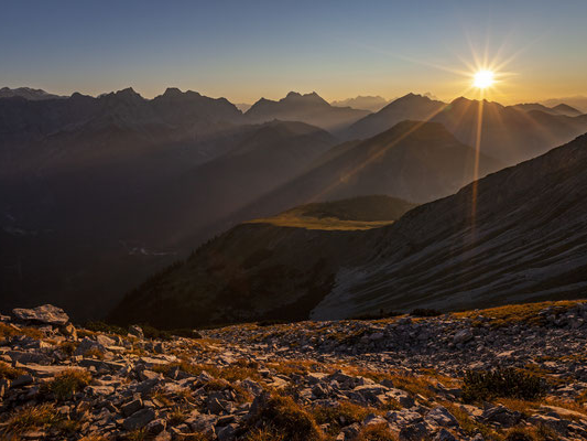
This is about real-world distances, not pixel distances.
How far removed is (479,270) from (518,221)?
839 inches

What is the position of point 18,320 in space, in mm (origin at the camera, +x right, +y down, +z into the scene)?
(-15873, 5761, 19917)

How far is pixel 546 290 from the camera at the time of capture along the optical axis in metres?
42.7

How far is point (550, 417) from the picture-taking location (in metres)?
10.8

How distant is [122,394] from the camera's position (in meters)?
10.8

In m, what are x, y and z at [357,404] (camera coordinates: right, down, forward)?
(2.29, 6.57, 12.14)

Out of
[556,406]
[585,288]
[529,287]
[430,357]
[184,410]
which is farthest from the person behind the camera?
[529,287]

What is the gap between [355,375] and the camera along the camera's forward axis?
16818 millimetres

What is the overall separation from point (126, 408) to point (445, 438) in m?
9.03

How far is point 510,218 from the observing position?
248ft

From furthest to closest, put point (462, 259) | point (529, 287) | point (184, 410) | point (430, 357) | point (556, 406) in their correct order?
point (462, 259), point (529, 287), point (430, 357), point (556, 406), point (184, 410)

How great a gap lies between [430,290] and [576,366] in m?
46.4

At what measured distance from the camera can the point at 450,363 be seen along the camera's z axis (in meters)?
22.5

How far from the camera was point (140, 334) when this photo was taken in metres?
27.6

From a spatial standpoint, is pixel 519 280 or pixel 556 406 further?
pixel 519 280

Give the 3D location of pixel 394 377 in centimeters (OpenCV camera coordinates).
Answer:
(522, 808, 1740)

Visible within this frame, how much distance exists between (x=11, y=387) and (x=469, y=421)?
562 inches

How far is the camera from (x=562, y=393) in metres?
15.1

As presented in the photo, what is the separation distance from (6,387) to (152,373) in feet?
13.9

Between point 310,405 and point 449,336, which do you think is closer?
point 310,405

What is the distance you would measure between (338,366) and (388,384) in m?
7.63

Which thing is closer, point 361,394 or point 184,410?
point 184,410

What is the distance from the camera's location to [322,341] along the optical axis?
1265 inches
